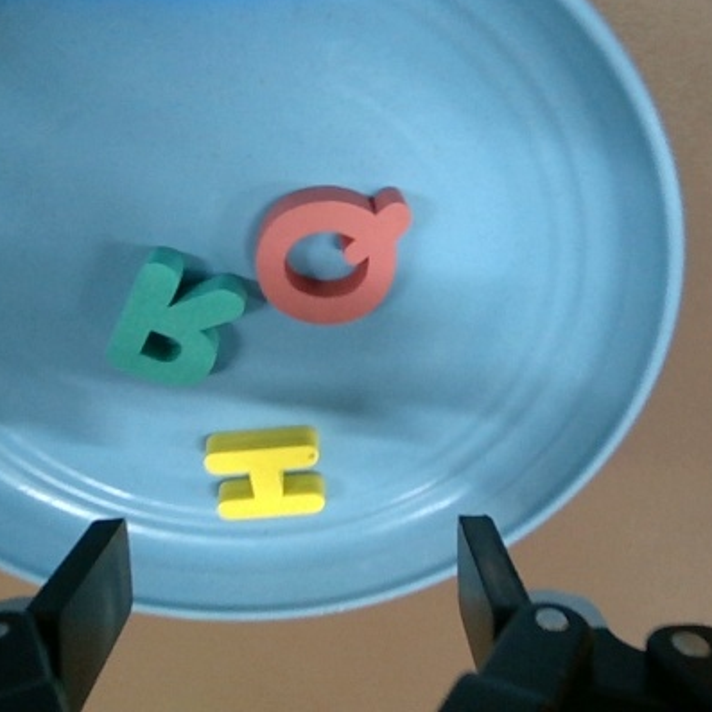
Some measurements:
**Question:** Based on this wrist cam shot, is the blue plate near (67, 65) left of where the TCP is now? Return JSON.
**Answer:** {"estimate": true}

